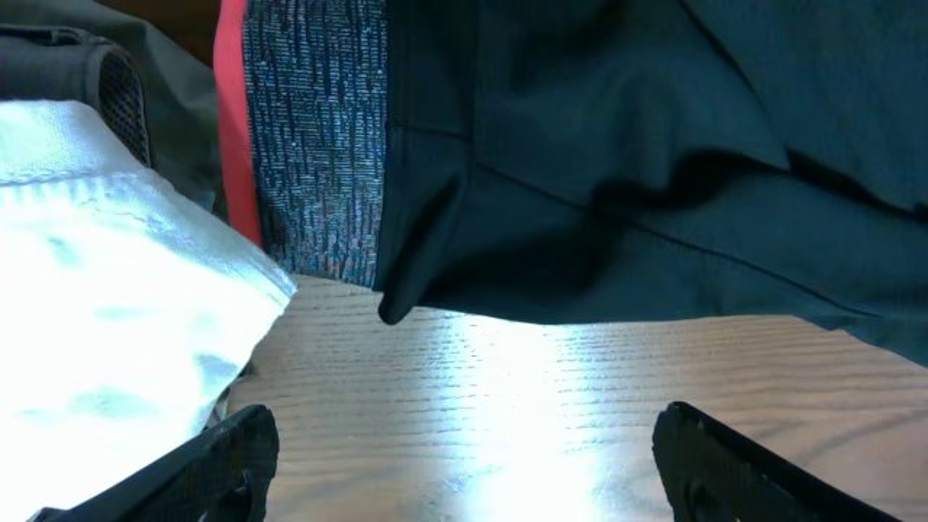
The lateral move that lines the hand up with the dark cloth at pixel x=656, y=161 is 8 cm right.
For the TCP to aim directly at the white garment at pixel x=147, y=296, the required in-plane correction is 7 cm left and 2 cm up.
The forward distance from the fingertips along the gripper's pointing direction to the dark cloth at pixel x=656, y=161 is 11 cm.
